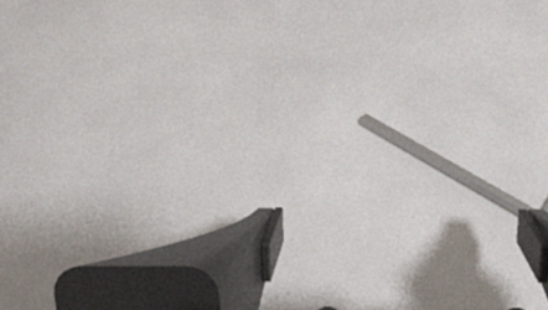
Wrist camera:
Assess if the spot at x=68, y=208 is at a larger distance from the camera than the hex key at x=476, y=181. Reply YES or NO. YES
Which is the far one, the spot at x=14, y=253 or the spot at x=75, y=19? the spot at x=75, y=19
Can you estimate how far the hex key at x=476, y=181 is from the spot at x=68, y=208 (centimeters)? 16.5 centimeters
Find the distance between the spot at x=350, y=88 and the camera. (in centimeters) 25.7 centimeters
